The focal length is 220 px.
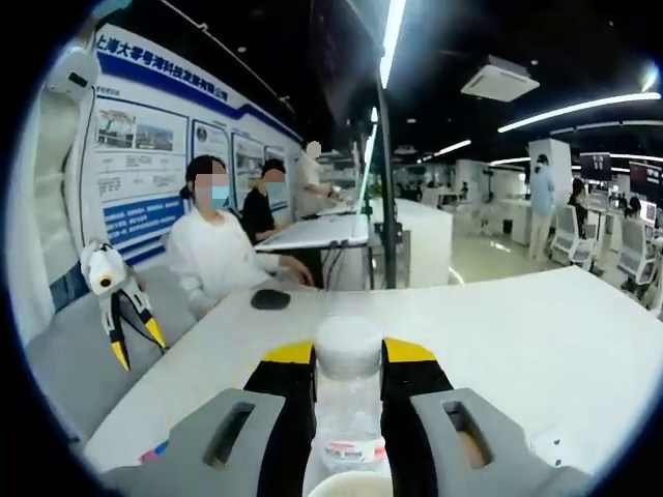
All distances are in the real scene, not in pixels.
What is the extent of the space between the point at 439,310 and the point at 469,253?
3165 millimetres

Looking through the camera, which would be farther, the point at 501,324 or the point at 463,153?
the point at 463,153

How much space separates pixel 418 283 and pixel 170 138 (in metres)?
2.712

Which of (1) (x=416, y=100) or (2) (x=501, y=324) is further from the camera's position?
(1) (x=416, y=100)

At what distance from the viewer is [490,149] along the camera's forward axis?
13.298 feet

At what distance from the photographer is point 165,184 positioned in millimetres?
1360

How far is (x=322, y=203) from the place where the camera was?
7.952 ft

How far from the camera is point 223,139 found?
87.33 inches

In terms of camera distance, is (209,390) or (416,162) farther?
(416,162)

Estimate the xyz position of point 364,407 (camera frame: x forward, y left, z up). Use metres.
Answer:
(0.219, -0.025, -0.212)

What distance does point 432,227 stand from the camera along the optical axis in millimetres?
1833

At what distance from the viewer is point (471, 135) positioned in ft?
13.511

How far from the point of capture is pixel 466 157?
4.397 meters

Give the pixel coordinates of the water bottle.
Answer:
(347,413)

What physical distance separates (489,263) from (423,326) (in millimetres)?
2874

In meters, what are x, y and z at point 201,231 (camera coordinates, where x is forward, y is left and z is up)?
(0.741, 0.572, 0.038)

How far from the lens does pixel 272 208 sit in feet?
12.833

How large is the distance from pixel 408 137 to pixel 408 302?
4.974 metres
